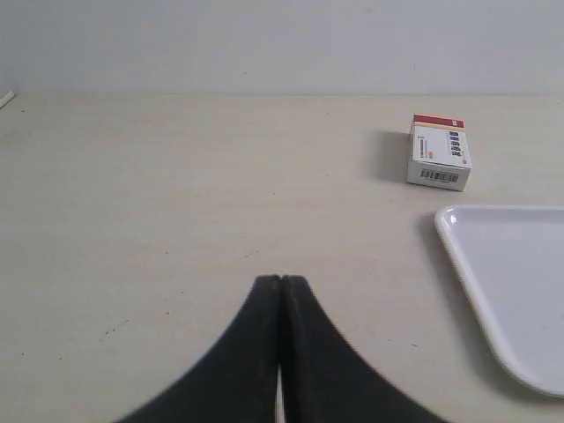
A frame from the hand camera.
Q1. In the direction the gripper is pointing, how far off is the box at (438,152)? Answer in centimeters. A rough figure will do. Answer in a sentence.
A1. Along the tool axis, the box at (438,152) sits beyond the tool tip by 35 cm.

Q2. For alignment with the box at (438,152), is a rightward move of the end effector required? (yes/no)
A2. yes

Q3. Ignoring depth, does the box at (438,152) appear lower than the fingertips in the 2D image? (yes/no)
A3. No.

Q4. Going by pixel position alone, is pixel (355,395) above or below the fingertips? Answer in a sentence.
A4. In the picture, pixel (355,395) is below the fingertips.

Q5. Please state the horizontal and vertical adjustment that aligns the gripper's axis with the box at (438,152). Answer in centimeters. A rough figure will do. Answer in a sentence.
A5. The in-plane displacement from the gripper axis to the box at (438,152) amounts to 17 cm to the right and 5 cm down.

